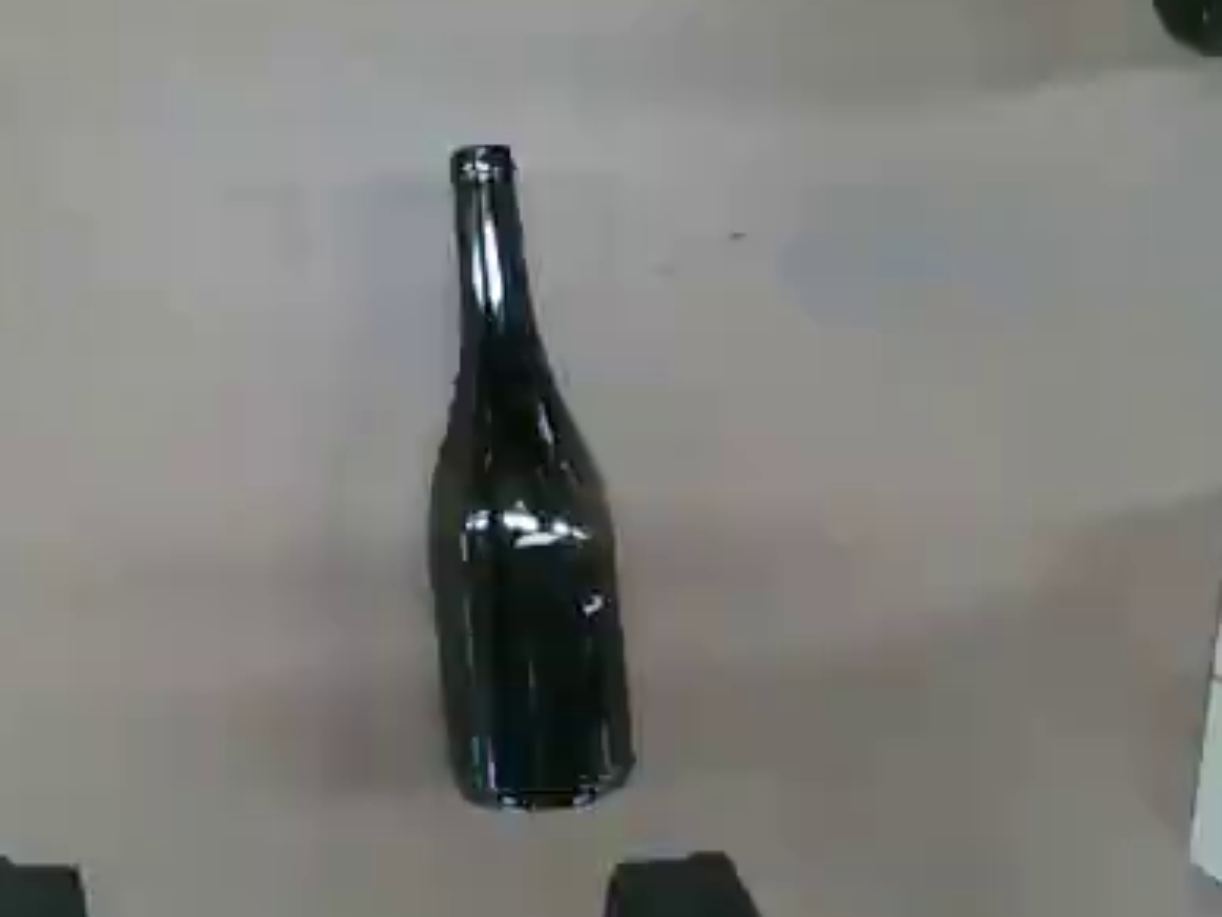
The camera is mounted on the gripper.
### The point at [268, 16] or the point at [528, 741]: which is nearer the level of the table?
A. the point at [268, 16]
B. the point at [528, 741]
A

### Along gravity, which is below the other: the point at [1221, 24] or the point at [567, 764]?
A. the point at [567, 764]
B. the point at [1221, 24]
B

